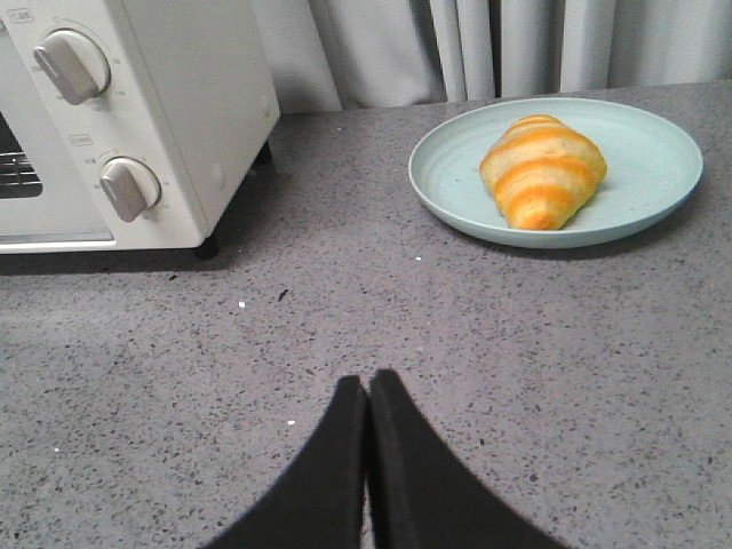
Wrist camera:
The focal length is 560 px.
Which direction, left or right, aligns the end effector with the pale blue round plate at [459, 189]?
Right.
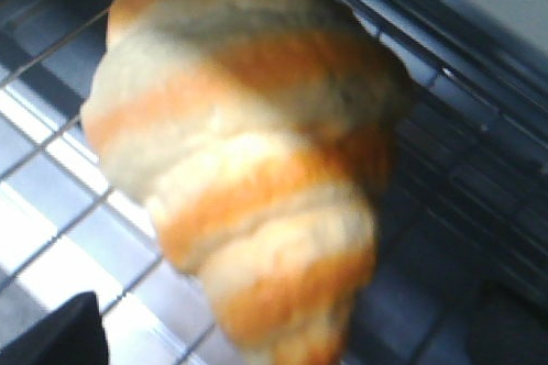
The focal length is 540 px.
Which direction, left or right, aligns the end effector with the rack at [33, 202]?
Left.
